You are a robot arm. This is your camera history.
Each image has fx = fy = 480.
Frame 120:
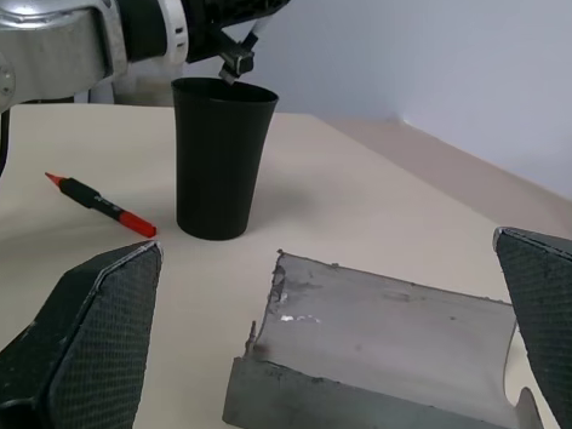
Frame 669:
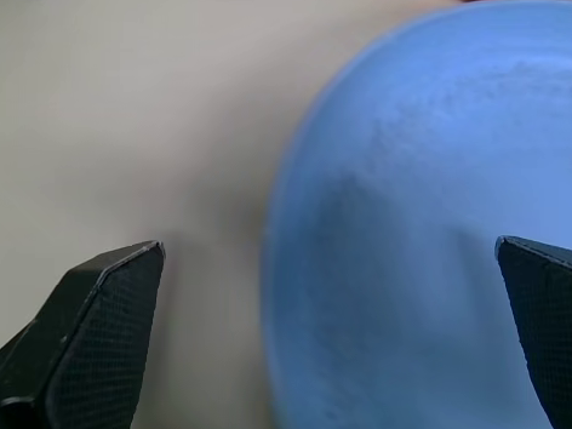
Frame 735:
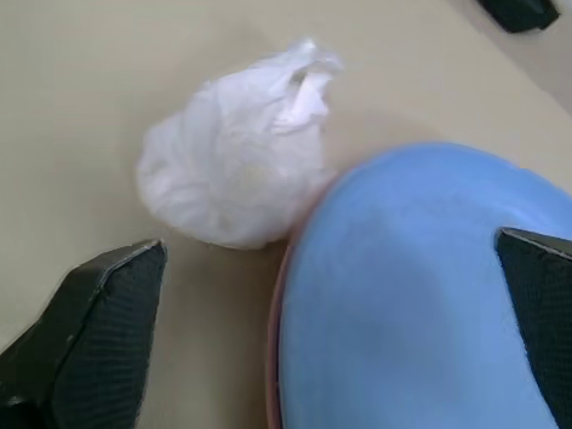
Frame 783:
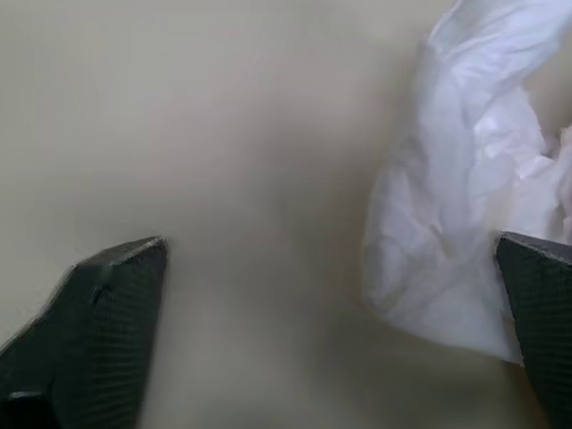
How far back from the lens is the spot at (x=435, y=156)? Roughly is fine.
~89 mm
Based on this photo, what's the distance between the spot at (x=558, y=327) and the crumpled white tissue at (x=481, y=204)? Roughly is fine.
~29 mm
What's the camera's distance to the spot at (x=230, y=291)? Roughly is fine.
~107 mm
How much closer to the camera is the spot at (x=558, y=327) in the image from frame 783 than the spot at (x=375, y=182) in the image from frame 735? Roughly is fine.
113 mm
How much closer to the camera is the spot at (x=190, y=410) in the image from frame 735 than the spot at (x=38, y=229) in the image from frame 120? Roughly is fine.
225 mm
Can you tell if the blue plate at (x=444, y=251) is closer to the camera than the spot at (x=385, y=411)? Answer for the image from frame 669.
No
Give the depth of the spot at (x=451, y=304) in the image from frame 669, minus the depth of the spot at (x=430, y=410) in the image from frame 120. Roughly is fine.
-88 mm
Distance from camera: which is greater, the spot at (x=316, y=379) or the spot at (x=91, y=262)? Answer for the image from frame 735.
The spot at (x=316, y=379)
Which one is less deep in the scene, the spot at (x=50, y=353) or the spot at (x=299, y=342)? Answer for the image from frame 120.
The spot at (x=50, y=353)
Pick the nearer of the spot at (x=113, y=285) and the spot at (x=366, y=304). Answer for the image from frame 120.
The spot at (x=113, y=285)
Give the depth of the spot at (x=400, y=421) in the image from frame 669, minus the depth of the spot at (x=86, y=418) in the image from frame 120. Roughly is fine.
46 mm
